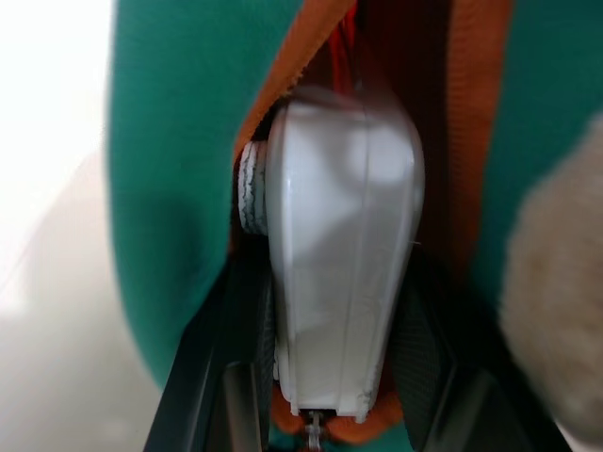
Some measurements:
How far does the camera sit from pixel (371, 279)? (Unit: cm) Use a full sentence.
Seen from the camera, pixel (371, 279) lies at a depth of 7 cm.
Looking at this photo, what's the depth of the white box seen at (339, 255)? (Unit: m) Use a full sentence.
In this image, the depth of the white box seen at (339, 255) is roughly 0.07 m.
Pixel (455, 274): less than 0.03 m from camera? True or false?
false
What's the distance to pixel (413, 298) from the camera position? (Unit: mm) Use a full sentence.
The range from the camera to pixel (413, 298) is 68 mm.
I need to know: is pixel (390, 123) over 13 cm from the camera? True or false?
false
